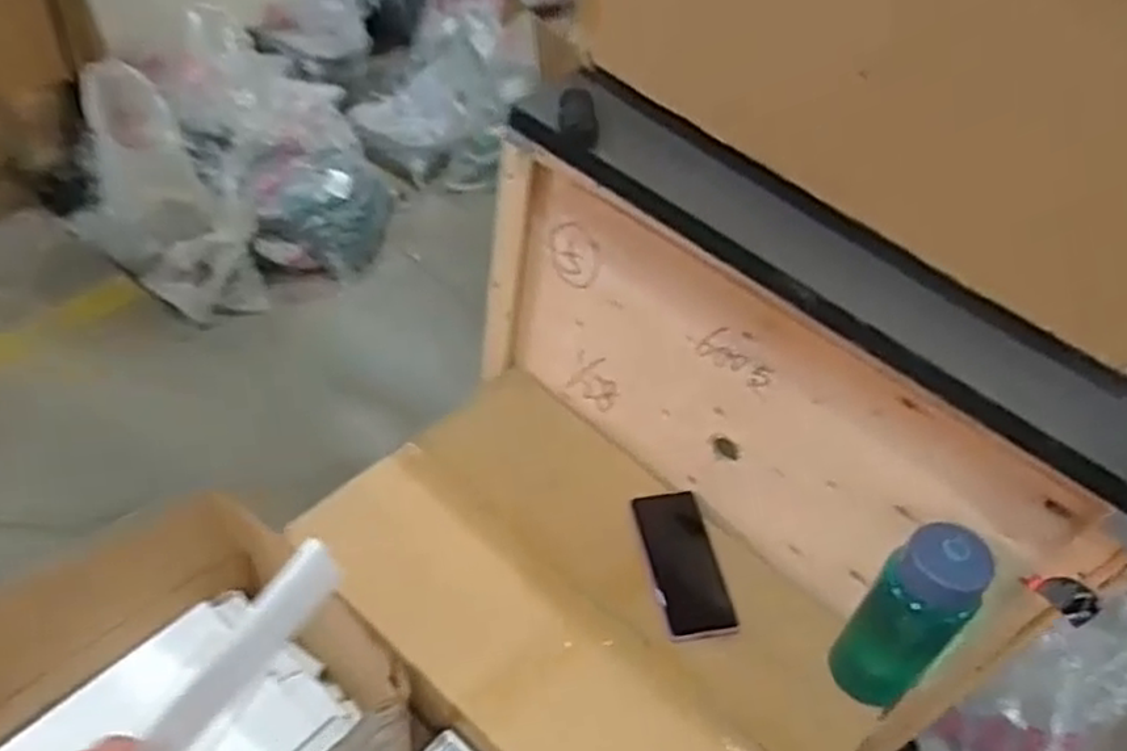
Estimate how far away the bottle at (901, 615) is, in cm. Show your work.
Opposite edges: (967, 527), (857, 702)
Real span ~ 18.2 cm
Apparent span = sqrt((967 - 857)**2 + (702 - 527)**2) = 207 px
Focal length ~ 890 px
Depth = focal length * real span / apparent span = 890 * 18.2 / 207 = 78.3 cm
